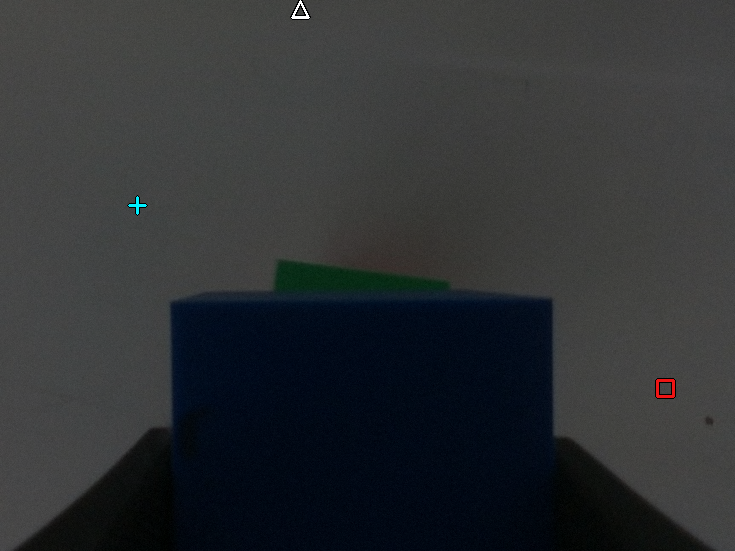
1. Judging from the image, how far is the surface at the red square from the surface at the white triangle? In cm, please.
Roughly 21.3 cm
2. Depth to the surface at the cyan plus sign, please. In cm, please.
Roughly 30.9 cm
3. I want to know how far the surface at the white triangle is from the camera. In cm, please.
Roughly 32.7 cm
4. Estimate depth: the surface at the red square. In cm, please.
Roughly 31.2 cm
